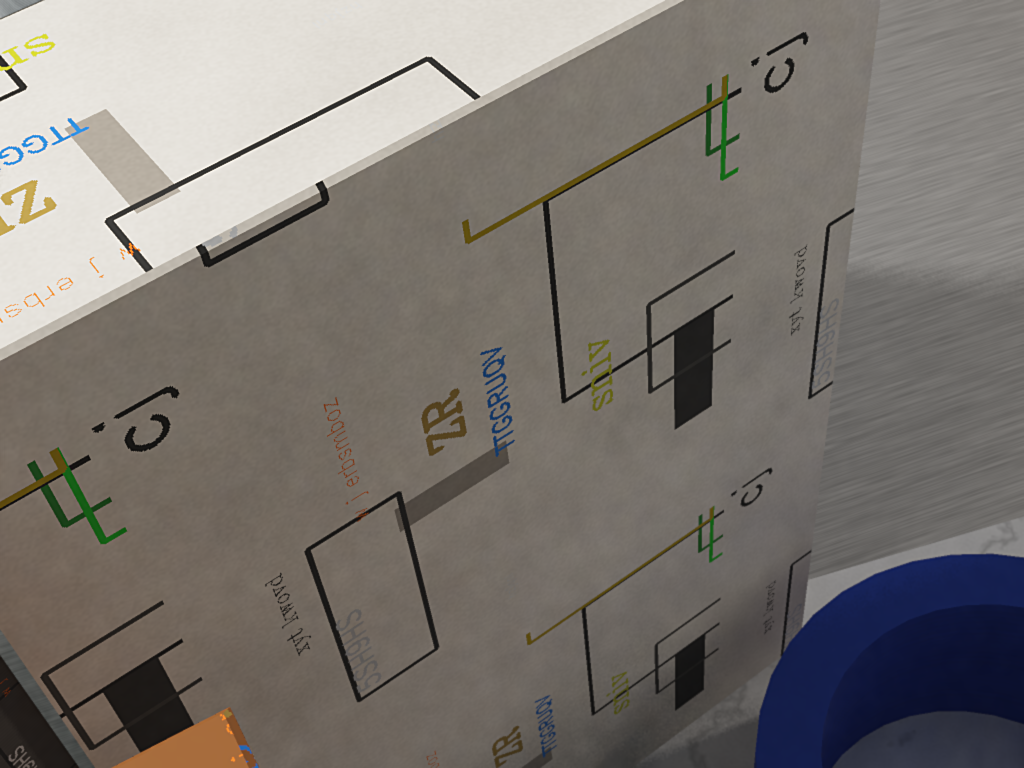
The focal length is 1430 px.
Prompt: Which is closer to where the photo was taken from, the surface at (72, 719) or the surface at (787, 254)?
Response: The surface at (72, 719).

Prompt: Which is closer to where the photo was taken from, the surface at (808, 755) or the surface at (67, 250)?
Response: The surface at (67, 250).

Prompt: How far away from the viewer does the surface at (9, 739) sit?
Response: 198 mm.

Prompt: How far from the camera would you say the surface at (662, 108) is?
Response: 200 mm.

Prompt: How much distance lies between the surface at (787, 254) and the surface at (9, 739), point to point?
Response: 144 mm.

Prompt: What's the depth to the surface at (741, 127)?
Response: 214 mm.

